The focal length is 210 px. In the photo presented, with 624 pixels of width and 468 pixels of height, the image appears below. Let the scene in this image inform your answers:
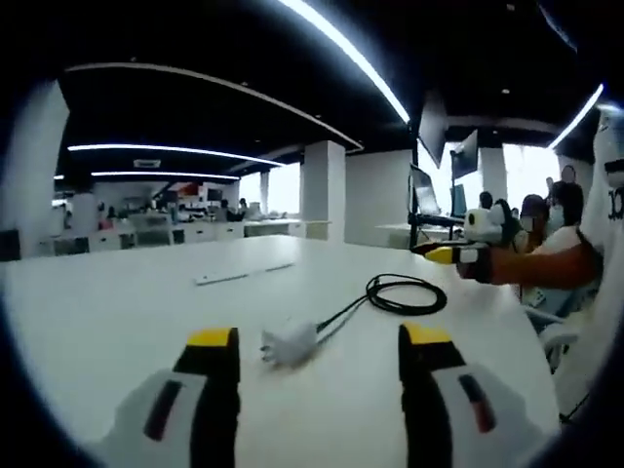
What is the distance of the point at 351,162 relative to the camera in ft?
17.913

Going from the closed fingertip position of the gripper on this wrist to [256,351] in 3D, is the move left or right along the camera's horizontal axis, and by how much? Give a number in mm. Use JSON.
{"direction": "left", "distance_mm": 62}

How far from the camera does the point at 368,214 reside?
5.189 meters

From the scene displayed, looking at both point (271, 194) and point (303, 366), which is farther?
point (271, 194)

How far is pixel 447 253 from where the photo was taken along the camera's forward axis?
296 millimetres

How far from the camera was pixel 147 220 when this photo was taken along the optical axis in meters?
1.447

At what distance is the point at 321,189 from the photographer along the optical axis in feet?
15.196

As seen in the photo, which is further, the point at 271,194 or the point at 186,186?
the point at 271,194

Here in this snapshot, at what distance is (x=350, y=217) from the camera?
5.511 metres

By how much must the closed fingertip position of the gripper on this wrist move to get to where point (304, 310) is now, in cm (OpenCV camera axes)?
(-1.4, 6.9, 17.7)

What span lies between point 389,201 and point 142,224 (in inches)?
192.36

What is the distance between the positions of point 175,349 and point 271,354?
0.118 meters

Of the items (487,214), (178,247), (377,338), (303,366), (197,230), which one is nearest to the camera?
(303,366)

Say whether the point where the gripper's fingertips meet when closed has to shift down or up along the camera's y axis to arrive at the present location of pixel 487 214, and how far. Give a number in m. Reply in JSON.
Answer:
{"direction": "up", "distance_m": 0.083}

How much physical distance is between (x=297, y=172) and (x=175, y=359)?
595.4 centimetres

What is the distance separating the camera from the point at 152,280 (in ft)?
1.186

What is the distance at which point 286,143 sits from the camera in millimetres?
4675

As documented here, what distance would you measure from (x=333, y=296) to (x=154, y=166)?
6.217 metres

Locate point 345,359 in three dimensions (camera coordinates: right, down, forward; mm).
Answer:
(31, 132, 184)

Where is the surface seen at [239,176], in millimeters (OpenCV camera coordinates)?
(-2513, -1835, 6280)

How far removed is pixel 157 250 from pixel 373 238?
490.1 centimetres

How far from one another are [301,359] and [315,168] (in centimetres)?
481.1

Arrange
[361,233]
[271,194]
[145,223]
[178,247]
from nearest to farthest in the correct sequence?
1. [178,247]
2. [145,223]
3. [361,233]
4. [271,194]

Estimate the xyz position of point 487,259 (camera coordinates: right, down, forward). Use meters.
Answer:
(0.303, 0.048, 0.265)

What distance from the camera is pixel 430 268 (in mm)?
515

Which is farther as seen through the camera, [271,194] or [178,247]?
[271,194]

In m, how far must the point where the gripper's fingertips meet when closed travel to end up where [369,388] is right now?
0.100
